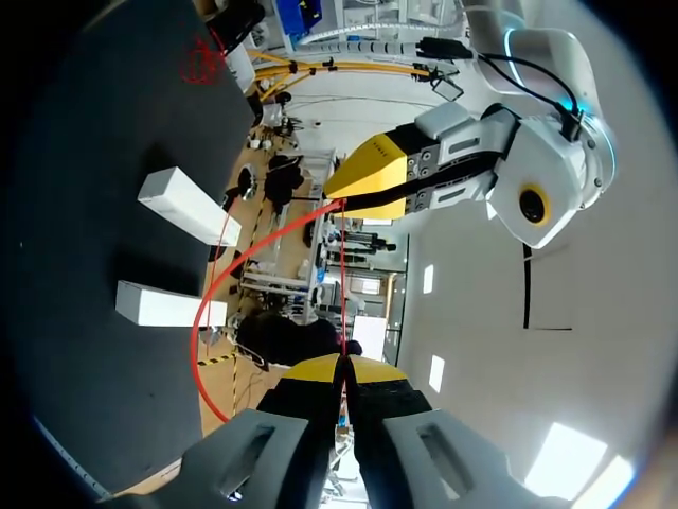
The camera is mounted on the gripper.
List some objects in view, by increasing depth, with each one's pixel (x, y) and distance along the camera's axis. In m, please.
white rectangular block: [171, 193], 0.295 m
metal shelving rack: [320, 163], 2.576 m

